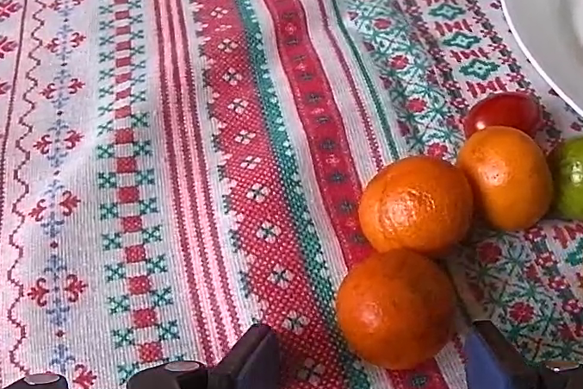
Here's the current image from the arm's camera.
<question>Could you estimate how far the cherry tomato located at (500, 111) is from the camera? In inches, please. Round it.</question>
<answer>Maybe 8 inches.</answer>
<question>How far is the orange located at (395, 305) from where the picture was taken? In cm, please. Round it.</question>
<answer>Close to 16 centimeters.</answer>
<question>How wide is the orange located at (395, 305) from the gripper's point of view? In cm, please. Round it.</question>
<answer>Around 3 centimeters across.</answer>
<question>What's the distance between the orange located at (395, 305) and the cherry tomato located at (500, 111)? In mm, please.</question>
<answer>Close to 87 millimeters.</answer>
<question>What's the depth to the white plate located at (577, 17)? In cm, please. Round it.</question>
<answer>27 centimeters.</answer>
